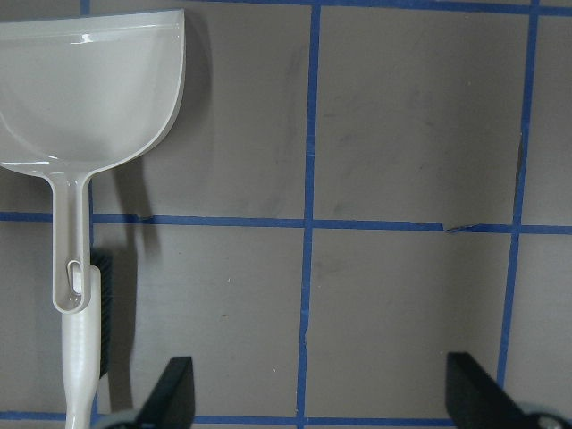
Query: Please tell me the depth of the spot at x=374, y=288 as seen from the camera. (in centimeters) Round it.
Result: 47 cm.
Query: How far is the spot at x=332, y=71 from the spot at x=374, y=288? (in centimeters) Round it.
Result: 24 cm.
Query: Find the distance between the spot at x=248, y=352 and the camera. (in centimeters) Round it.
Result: 47 cm.
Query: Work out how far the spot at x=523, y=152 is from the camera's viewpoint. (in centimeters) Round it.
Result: 46 cm.
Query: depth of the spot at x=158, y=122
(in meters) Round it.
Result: 0.44 m.
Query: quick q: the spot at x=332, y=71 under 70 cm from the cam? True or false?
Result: True.
